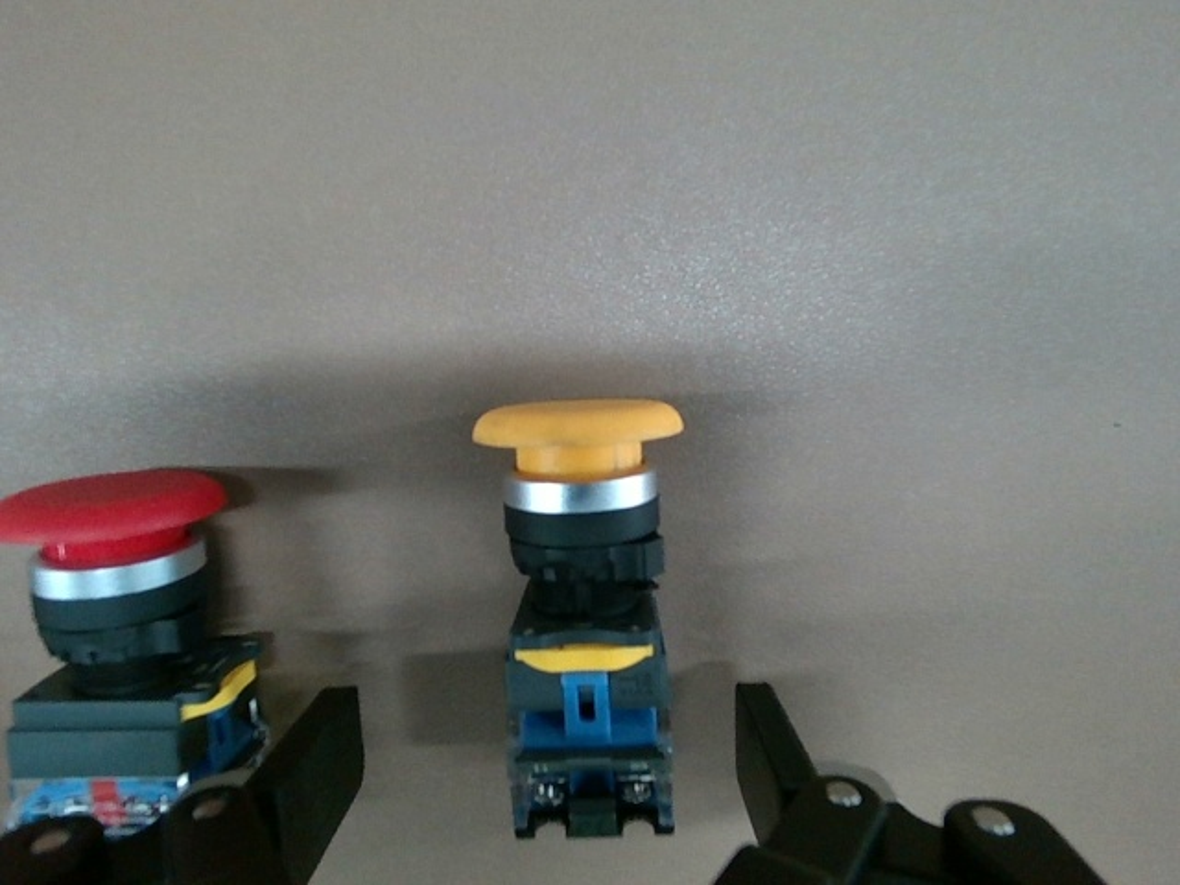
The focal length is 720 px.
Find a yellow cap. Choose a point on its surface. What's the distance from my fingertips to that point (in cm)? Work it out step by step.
Where the fingertips would meet: pixel (547, 705), depth ~ 16.4 cm
Yellow cap: pixel (563, 437), depth ~ 13.1 cm
Ahead = object depth - fingertip depth = 13.1 - 16.4 = -3.3 cm
Right of the fingertips ~ 0.5 cm
Down from the fingertips ~ -6.1 cm
Total distance = sqrt(ahead**2 + right**2 + down**2) = sqrt((-3.3)**2 + 0.5**2 + (-6.1)**2) = 7.0 cm
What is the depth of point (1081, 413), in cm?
15.6
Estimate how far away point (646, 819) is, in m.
0.135
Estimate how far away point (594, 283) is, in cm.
15.2
